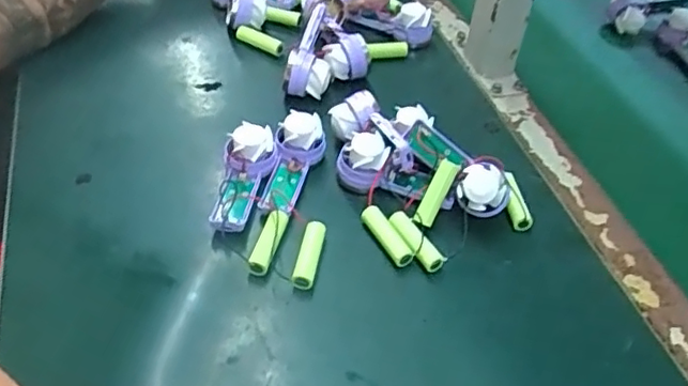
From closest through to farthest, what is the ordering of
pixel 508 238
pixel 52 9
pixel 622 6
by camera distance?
pixel 508 238
pixel 52 9
pixel 622 6

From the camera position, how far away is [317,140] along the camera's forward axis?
521mm

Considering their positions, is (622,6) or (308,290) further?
(622,6)

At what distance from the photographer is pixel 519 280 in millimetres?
459

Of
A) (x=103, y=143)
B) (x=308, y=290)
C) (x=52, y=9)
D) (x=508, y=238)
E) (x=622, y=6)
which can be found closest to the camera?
(x=308, y=290)

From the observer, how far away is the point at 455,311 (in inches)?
17.25

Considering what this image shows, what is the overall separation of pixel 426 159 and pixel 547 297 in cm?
13.4

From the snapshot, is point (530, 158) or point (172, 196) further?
point (530, 158)

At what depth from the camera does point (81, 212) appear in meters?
0.485

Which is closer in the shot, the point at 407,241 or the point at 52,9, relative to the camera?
the point at 407,241

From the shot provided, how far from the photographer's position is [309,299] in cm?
44.2

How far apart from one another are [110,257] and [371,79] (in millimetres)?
307

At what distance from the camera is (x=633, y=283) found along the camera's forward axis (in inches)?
18.04

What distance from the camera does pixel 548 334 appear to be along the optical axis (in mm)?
424

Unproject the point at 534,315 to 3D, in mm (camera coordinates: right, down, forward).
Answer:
(127, 82, 434)

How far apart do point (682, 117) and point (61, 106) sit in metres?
0.595

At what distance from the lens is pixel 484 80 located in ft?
2.077

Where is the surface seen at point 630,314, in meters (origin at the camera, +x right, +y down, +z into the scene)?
(0.194, 0.082, 0.439)

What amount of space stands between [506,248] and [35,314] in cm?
32.7

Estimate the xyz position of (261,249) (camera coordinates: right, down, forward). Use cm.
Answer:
(-5.6, 3.8, 44.9)

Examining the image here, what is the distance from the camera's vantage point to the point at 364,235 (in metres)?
0.477

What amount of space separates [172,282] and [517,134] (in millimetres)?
321

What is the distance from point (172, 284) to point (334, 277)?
107mm
